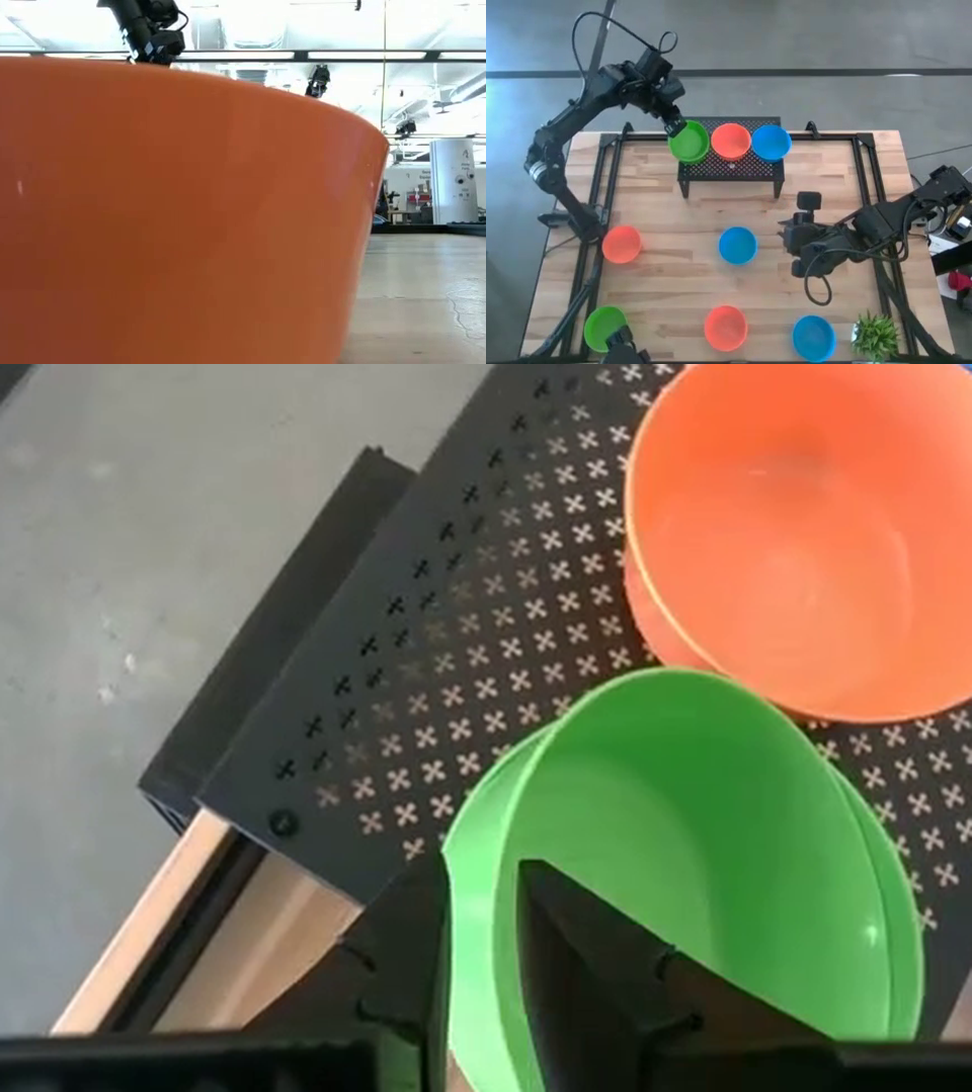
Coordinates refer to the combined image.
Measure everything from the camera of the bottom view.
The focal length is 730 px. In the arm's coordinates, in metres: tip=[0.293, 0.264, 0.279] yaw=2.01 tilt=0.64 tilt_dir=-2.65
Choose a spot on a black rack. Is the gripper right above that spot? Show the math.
Black rack: at (443, 646)
Spot straight below the gripper: (478, 931)
Gap right in the image ~ -0.009 m
Gap up in the image ~ 0.091 m
Image right, in the arm's axes = (cos(yaw), sin(yaw)) = (cos(2.01), sin(2.01)) = (-0.425, 0.905)
Image up, in the arm's axes = (-sin(yaw), cos(yaw)) = (-0.905, -0.425)
Move = gap right * image right + gap up * image up = -0.009 * (-0.425, 0.905) + 0.091 * (-0.905, -0.425) = (-0.079, -0.047) m
Goal = tip + move = (0.293, 0.264) + (-0.079, -0.047) = (0.214, 0.217) m
Length of the move = sqrt((-0.079)**2 + (-0.047)**2) = 0.092 m
Lined up (within 0.02 m)? 0.092 >= 0.02, so no
